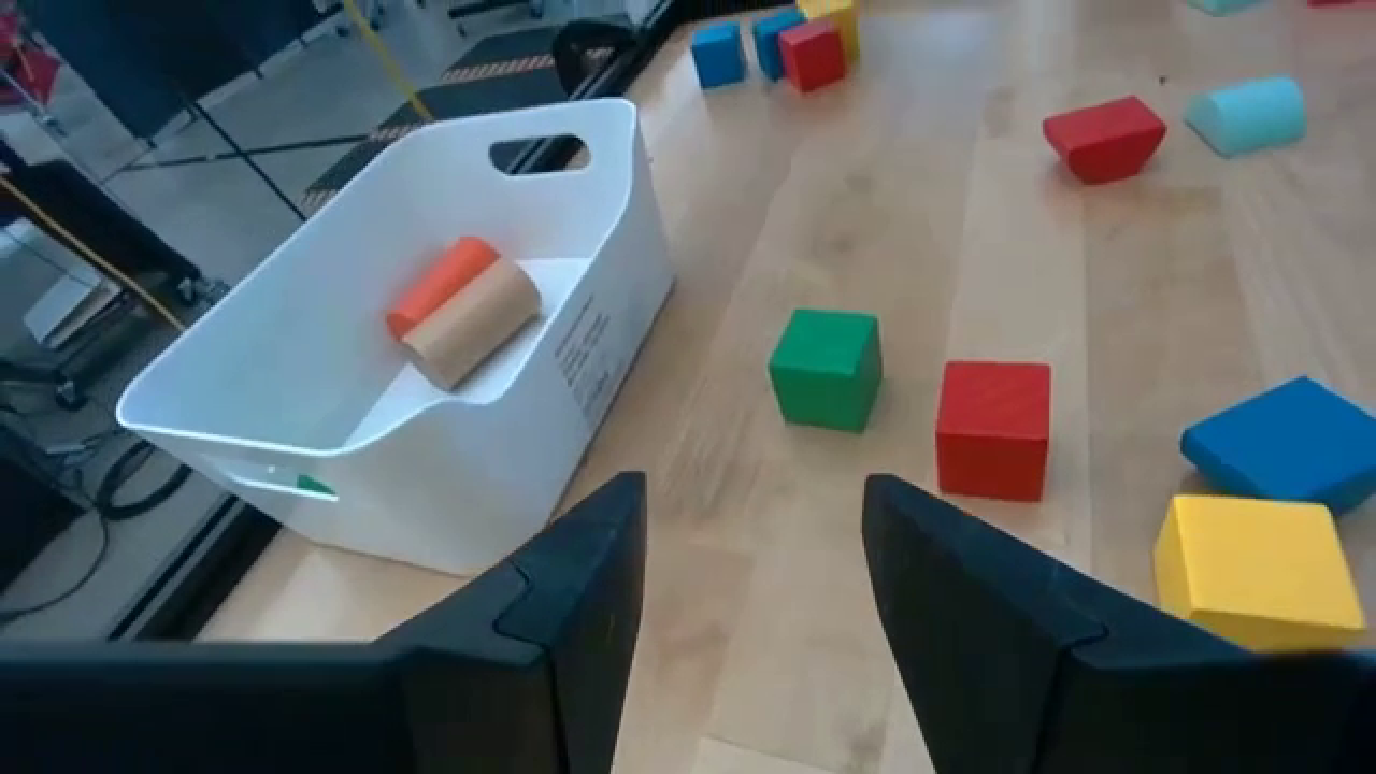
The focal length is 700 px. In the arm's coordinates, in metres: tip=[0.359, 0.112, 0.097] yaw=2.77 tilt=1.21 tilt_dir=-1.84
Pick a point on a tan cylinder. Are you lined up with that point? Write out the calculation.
Tan cylinder: at (484, 312)
Where the gripper would land if lowered straight down: (844, 761)
Offset right in the picture ≈ -0.126 m
Offset up in the picture ≈ 0.191 m
Picture right, in the arm's axes = (cos(yaw), sin(yaw)) = (cos(2.77), sin(2.77)) = (-0.932, 0.363)
Picture up, in the arm's axes = (-sin(yaw), cos(yaw)) = (-0.363, -0.932)
Move = offset right × picture right + offset up × picture up = -0.126 × (-0.932, 0.363) + 0.191 × (-0.363, -0.932) = (0.048, -0.224) m
Target = tip + move = (0.359, 0.112) + (0.048, -0.224) = (0.407, -0.112) m
Distance to move = √(0.048² + (-0.224)²) = 0.229 m
Lined up (within 0.02 m)? 0.229 ≥ 0.02, so no
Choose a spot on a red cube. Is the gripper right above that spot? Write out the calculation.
Red cube: at (996, 394)
Where the gripper would land if lowered straight down: (844, 761)
Offset right in the picture ≈ 0.062 m
Offset up in the picture ≈ 0.081 m
Picture right, in the arm's axes = (cos(yaw), sin(yaw)) = (cos(2.77), sin(2.77)) = (-0.932, 0.363)
Picture up, in the arm's axes = (-sin(yaw), cos(yaw)) = (-0.363, -0.932)
Move = offset right × picture right + offset up × picture up = 0.062 × (-0.932, 0.363) + 0.081 × (-0.363, -0.932) = (-0.087, -0.053) m
Target = tip + move = (0.359, 0.112) + (-0.087, -0.053) = (0.272, 0.059) m
Distance to move = √((-0.087)² + (-0.053)²) = 0.102 m
Lined up (within 0.02 m)? 0.102 ≥ 0.02, so no
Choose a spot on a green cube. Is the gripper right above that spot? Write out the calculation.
Green cube: at (828, 362)
Where the gripper would land if lowered straight down: (844, 761)
Offset right in the picture ≈ 0.017 m, ignoring height (the point only appears left of the landing spot because of the viewpoint)
Offset up in the picture ≈ 0.110 m
Picture right, in the arm's axes = (cos(yaw), sin(yaw)) = (cos(2.77), sin(2.77)) = (-0.932, 0.363)
Picture up, in the arm's axes = (-sin(yaw), cos(yaw)) = (-0.363, -0.932)
Move = offset right × picture right + offset up × picture up = 0.017 × (-0.932, 0.363) + 0.110 × (-0.363, -0.932) = (-0.056, -0.096) m
Target = tip + move = (0.359, 0.112) + (-0.056, -0.096) = (0.303, 0.016) m
Distance to move = √((-0.056)² + (-0.096)²) = 0.111 m
Lined up (within 0.02 m)? 0.111 ≥ 0.02, so no
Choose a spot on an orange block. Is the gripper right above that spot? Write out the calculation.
Orange block: at (469, 254)
Where the gripper would land if lowered straight down: (844, 761)
Offset right in the picture ≈ -0.140 m
Offset up in the picture ≈ 0.233 m
Picture right, in the arm's axes = (cos(yaw), sin(yaw)) = (cos(2.77), sin(2.77)) = (-0.932, 0.363)
Picture up, in the arm's axes = (-sin(yaw), cos(yaw)) = (-0.363, -0.932)
Move = offset right × picture right + offset up × picture up = -0.140 × (-0.932, 0.363) + 0.233 × (-0.363, -0.932) = (0.046, -0.268) m
Target = tip + move = (0.359, 0.112) + (0.046, -0.268) = (0.405, -0.156) m
Distance to move = √(0.046² + (-0.268)²) = 0.272 m
Lined up (within 0.02 m)? 0.272 ≥ 0.02, so no
